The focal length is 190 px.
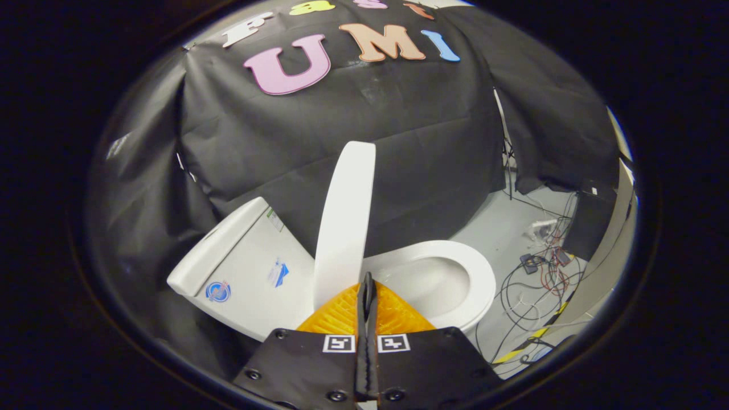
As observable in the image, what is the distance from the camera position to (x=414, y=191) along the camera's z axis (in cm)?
74.2

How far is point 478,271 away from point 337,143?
590 millimetres

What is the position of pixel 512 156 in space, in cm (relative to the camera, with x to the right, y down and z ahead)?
(102.8, -46.1, 98.0)

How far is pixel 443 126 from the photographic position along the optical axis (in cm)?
65.2

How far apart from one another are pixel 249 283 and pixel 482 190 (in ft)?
3.659

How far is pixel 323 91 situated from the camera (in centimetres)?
48.8

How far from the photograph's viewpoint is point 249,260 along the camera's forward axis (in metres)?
0.287

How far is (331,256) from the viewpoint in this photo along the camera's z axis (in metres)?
0.131

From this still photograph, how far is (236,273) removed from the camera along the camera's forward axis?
24.3 centimetres

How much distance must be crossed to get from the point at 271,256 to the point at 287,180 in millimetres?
343

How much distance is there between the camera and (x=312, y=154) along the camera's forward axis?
581 mm

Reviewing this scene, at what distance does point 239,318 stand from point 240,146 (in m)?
0.588

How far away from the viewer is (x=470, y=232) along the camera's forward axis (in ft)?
3.083

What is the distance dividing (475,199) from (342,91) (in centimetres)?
88.7

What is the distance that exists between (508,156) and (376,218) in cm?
102.7

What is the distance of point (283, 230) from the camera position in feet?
1.449

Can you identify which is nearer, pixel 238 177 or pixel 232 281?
pixel 232 281

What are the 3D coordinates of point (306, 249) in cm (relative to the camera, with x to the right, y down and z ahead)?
(-25.6, 17.1, 71.9)

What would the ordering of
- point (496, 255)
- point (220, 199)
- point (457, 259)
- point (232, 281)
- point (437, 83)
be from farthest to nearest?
1. point (496, 255)
2. point (437, 83)
3. point (220, 199)
4. point (457, 259)
5. point (232, 281)

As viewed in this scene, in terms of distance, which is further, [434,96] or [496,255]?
[496,255]

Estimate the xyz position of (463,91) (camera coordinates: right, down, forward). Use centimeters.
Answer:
(43.6, -63.9, 60.0)

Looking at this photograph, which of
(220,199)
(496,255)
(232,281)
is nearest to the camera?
(232,281)

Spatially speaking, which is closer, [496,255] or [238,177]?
[238,177]
